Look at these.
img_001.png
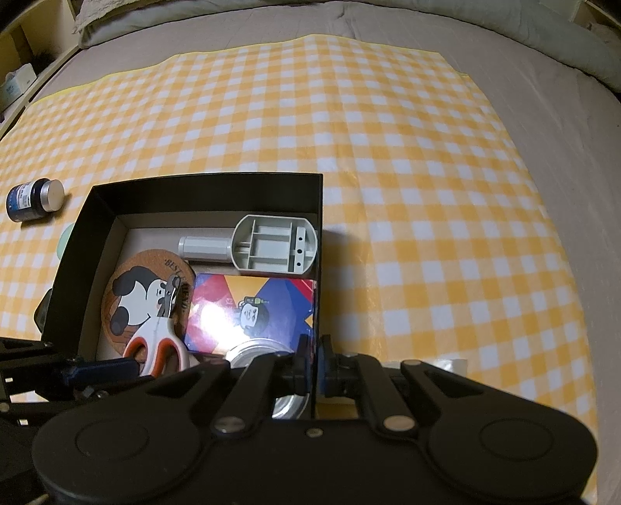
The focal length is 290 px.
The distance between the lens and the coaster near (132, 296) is 8 inches.
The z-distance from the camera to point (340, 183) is 10 inches.
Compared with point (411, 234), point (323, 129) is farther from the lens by 2 inches.
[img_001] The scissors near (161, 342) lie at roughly 7 inches from the camera.
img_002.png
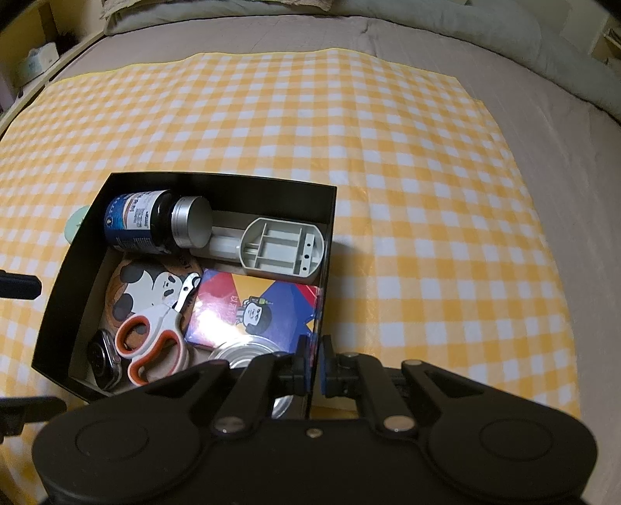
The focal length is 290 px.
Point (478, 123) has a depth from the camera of 15 inches.
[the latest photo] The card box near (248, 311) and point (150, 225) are 4 inches apart.
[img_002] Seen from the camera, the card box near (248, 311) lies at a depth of 8 inches.
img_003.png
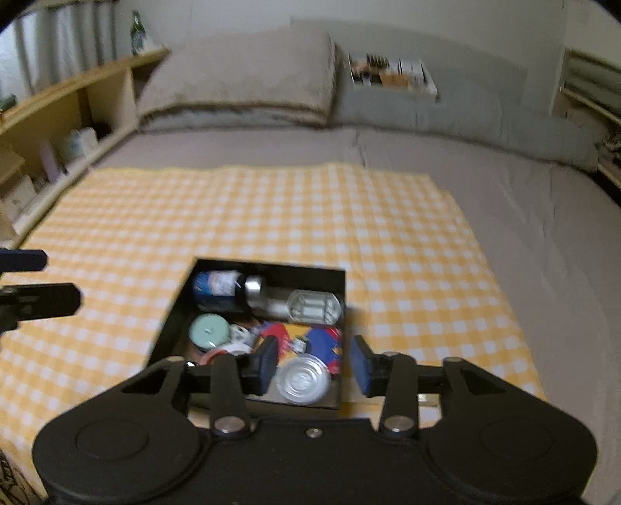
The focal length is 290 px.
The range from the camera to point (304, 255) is 18 inches.
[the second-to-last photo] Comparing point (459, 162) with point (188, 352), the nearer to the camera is point (188, 352).
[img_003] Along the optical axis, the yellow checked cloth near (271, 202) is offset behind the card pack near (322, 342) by 10 inches.
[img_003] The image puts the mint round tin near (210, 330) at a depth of 13 inches.
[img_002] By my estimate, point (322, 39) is 19 inches from the camera.
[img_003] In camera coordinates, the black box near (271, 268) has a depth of 14 inches.
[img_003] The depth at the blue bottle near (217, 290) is 13 inches.
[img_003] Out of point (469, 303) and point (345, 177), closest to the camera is point (469, 303).
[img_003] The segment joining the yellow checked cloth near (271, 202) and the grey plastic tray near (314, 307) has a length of 11 inches.
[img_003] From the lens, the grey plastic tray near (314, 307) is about 14 inches away.
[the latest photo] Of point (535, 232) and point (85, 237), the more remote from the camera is point (535, 232).
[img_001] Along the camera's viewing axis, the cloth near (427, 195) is 10 inches out.
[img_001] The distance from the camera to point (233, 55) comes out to 15 inches.
